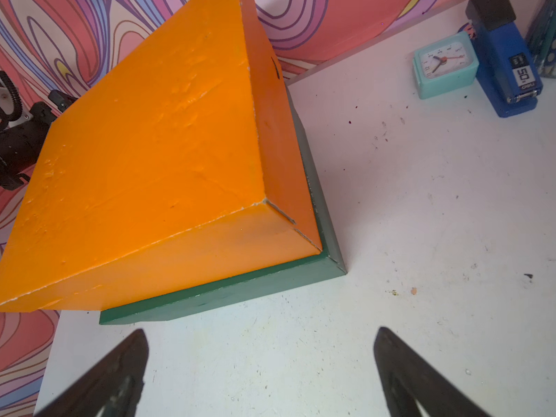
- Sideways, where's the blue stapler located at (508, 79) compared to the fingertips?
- Just about 0.280 metres right.
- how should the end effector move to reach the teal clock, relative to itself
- 0.247 metres right, 0.111 metres up and 0.306 metres forward to get there.
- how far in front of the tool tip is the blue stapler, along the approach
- It's 0.241 metres.
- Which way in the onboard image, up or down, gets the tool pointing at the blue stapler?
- In the picture, up.
